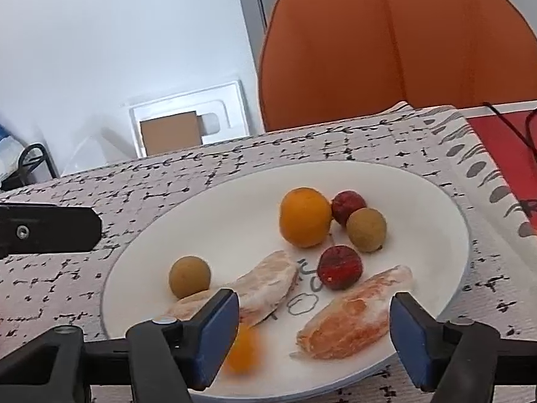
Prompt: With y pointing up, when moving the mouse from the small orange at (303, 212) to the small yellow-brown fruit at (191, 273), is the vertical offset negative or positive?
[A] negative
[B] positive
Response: [A]

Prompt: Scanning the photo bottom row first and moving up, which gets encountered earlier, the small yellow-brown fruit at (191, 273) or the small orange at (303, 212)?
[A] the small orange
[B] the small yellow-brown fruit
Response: [B]

